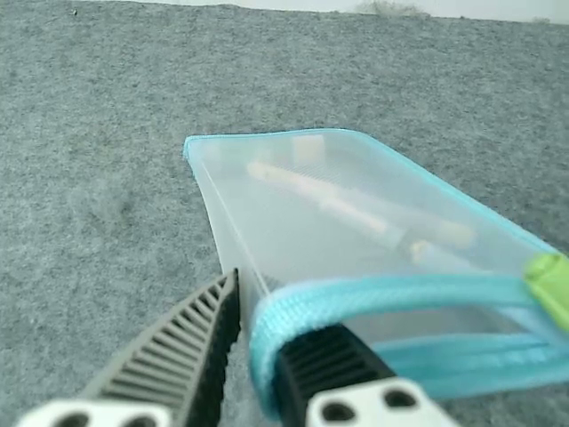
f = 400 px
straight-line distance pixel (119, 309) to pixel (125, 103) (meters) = 0.172
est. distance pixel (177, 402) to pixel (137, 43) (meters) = 0.361
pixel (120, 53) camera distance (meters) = 0.354
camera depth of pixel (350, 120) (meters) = 0.314
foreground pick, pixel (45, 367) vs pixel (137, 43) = pixel (45, 367)
